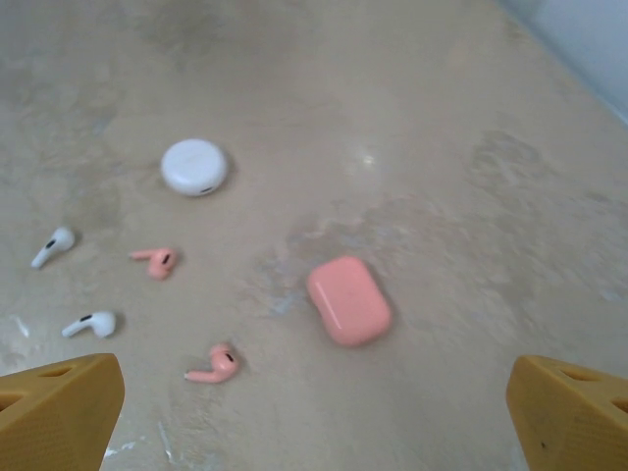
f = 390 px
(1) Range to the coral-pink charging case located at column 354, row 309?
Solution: The camera sees the coral-pink charging case located at column 354, row 309 at a depth of 25.6 centimeters.
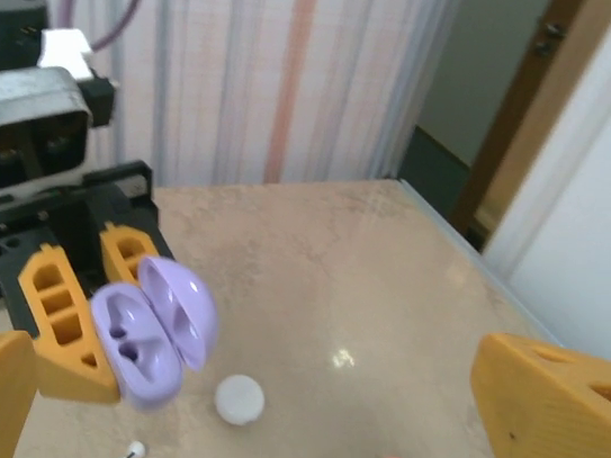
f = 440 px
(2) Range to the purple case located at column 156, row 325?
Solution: The camera sees the purple case located at column 156, row 325 at a depth of 16.5 centimeters.
